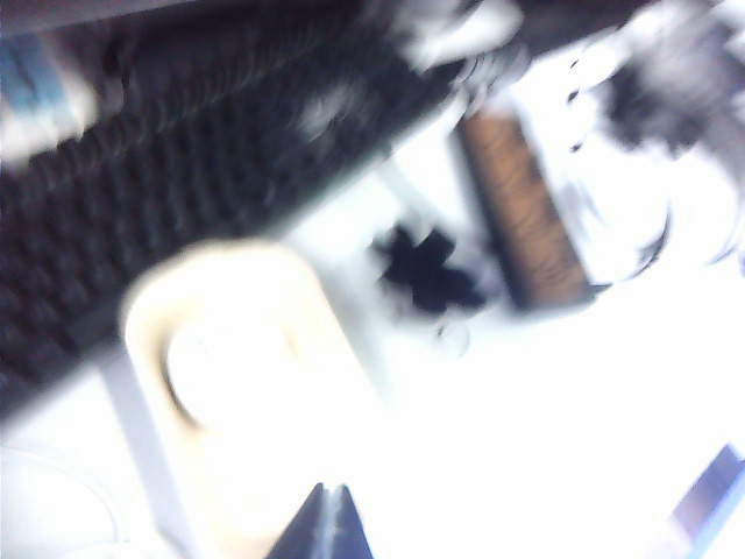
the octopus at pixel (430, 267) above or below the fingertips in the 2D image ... above
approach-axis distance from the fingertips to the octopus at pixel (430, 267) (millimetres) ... 323
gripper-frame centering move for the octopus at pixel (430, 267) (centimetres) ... right: 4.6, down: 12.2
